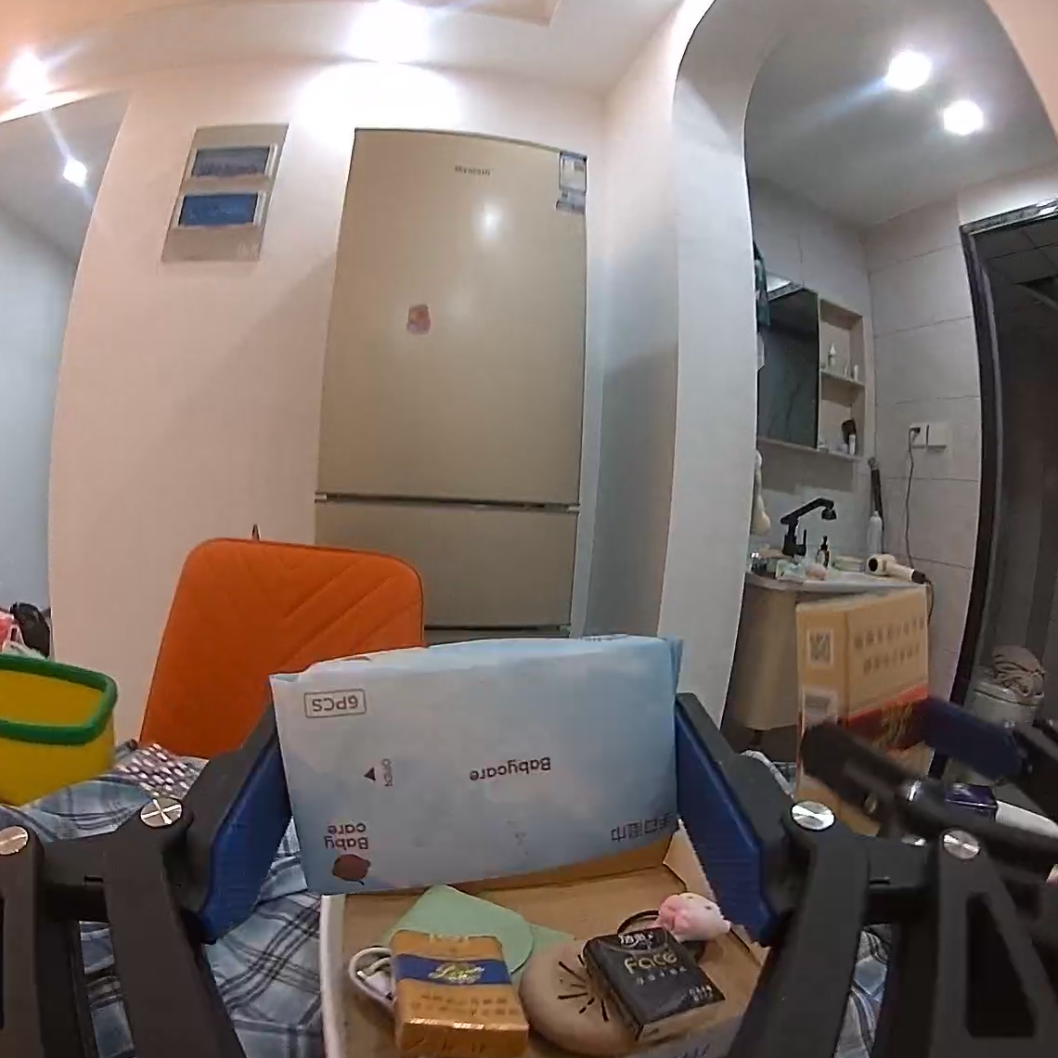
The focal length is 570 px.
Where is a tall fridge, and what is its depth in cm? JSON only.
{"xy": [452, 375], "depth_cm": 106.7}
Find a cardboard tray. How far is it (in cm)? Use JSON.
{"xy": [336, 997], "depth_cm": 18.9}
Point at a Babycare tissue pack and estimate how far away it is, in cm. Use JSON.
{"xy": [480, 769], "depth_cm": 9.2}
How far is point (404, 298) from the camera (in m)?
1.035
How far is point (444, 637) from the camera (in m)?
1.120
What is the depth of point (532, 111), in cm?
152.0
